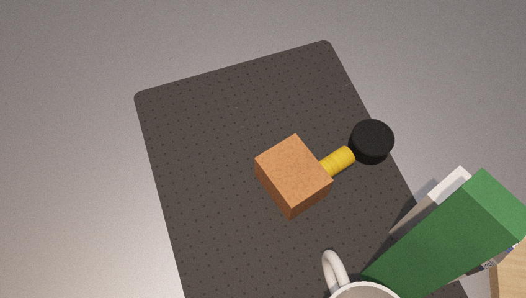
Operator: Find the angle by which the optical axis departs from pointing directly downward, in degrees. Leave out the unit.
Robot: 26
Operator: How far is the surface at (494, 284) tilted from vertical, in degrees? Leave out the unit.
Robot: 0
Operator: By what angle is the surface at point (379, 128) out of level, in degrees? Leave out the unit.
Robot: 0
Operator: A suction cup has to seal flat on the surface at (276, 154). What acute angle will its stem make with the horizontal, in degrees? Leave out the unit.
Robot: 90
